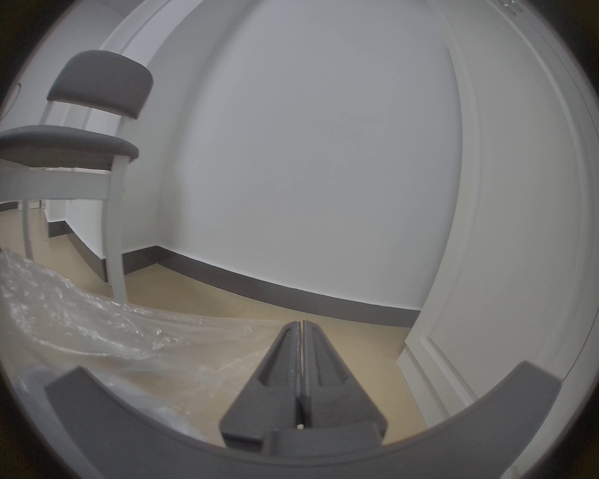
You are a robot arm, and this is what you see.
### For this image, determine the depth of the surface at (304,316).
57.1 cm.

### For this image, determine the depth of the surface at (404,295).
57.0 cm.

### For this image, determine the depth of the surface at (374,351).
43.8 cm.

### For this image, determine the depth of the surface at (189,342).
31.0 cm.

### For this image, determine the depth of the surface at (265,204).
55.6 cm.

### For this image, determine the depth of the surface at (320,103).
48.4 cm.

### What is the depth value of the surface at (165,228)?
59.8 cm.

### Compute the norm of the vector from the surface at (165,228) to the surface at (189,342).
53.6 cm.

